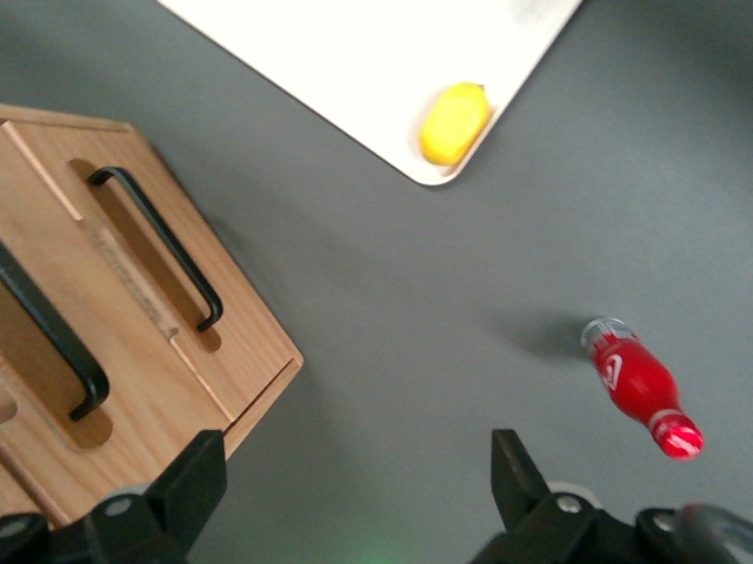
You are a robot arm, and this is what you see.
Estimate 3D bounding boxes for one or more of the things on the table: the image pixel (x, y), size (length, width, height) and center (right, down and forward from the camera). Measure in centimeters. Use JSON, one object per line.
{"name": "red bottle", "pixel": [633, 378], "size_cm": [4.2, 3.7, 19.3], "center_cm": [22.6, 7.9, 39.8]}

